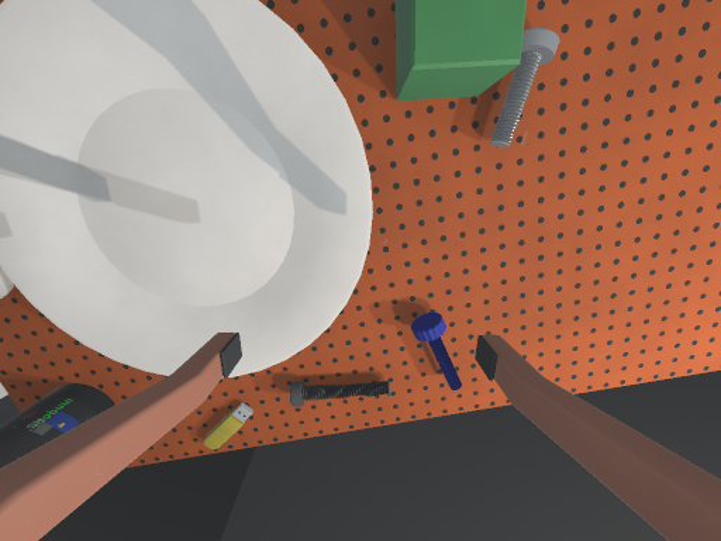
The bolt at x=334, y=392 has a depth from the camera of 21.8 cm.
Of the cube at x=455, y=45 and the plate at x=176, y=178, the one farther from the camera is the plate.
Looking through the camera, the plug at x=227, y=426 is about 23.0 cm away.
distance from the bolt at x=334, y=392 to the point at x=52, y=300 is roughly 20.4 cm
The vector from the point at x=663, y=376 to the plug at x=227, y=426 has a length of 36.9 cm.
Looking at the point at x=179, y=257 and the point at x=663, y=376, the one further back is the point at x=663, y=376.
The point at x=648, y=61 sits 16.7 cm from the camera.
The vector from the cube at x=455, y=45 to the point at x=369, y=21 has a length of 6.9 cm.
